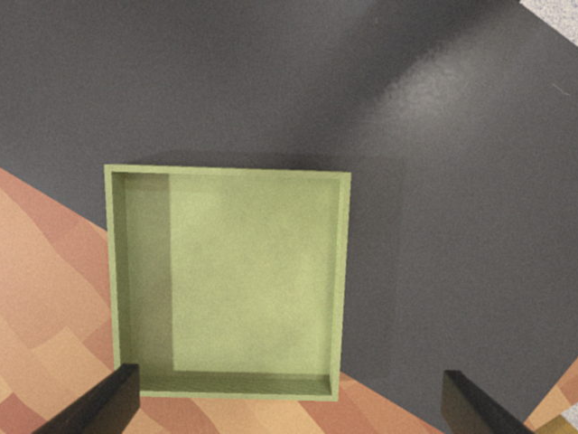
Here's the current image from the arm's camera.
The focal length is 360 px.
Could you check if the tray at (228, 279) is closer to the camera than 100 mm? nope
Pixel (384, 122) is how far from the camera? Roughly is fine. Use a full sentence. The range from the camera to pixel (384, 122) is 217 mm.
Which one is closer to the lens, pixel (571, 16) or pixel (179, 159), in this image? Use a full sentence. Comparing pixel (571, 16) and pixel (179, 159), the smaller distance from the camera belongs to pixel (179, 159).
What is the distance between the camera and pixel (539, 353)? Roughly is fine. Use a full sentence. The distance from the camera to pixel (539, 353) comes out to 240 mm.
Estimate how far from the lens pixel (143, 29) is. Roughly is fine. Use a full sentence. The camera depth at pixel (143, 29) is 209 mm.
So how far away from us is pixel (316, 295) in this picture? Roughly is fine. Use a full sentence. Pixel (316, 295) appears at a camera distance of 231 mm.
